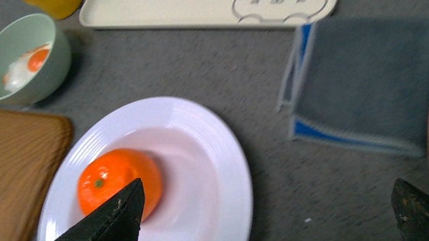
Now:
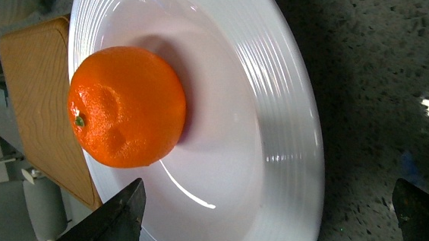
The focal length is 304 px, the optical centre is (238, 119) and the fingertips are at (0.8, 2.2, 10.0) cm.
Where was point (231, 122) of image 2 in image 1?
[194, 207]
